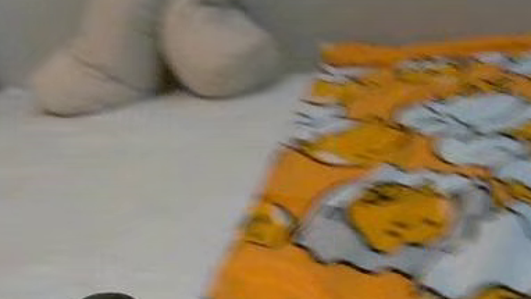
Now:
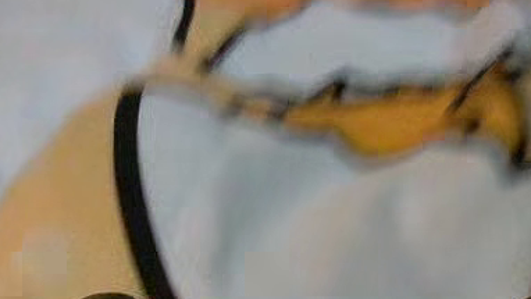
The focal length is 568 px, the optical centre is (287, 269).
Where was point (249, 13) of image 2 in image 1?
out of view
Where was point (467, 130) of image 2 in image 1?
out of view
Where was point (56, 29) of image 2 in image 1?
out of view
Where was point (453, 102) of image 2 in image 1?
out of view
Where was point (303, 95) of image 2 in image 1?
out of view
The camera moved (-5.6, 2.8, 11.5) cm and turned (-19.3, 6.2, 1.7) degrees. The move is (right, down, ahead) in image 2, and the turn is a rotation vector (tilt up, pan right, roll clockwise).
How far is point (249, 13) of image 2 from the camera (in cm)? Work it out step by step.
In image 1: out of view, so can't triangulate
Estimated depth ≈ 26.6 cm
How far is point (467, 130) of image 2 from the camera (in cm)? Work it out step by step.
In image 1: out of view, so can't triangulate
Estimated depth ≈ 17.8 cm
